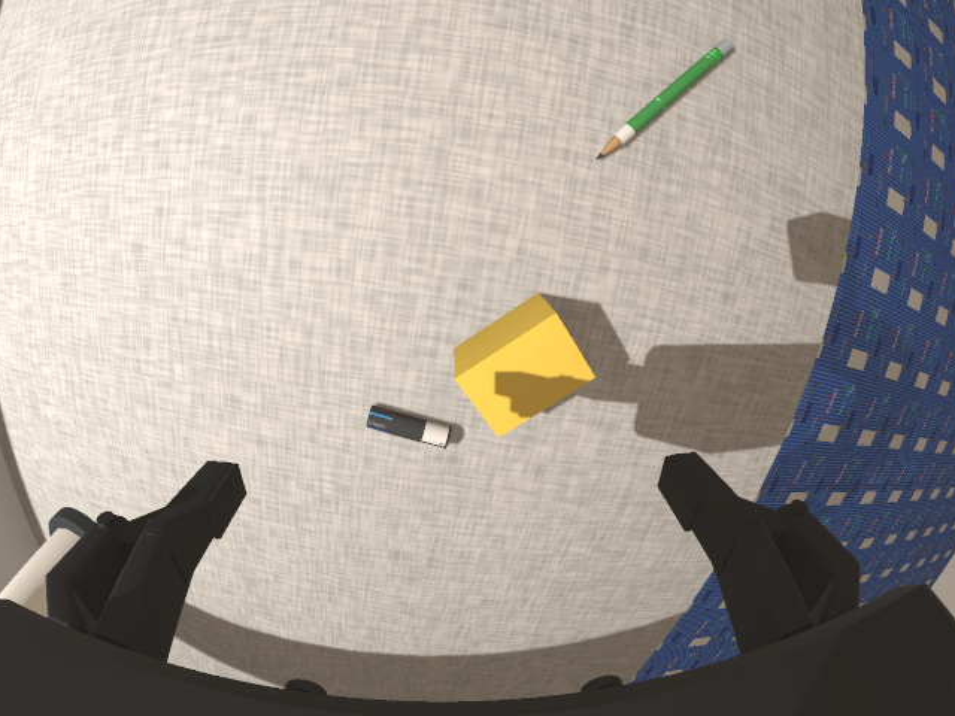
How far ahead of the fingertips, along the approach axis, is the pen? Measure in mm. -> 147 millimeters.
How far ahead of the fingertips, along the approach axis, is the point at 84,184? Measure in mm. -> 160 millimeters.
How far ahead of the fingertips, along the approach axis, is the block? Measure in mm. -> 109 millimeters.
How far ahead of the fingertips, along the approach axis, is the battery? Measure in mm. -> 141 millimeters.
How far ahead of the fingertips, along the approach axis, is the point at 482,652? Measure in mm. -> 150 millimeters.
How far ahead of the fingertips, along the approach axis, is the point at 373,381? Measure in mm. -> 155 millimeters.
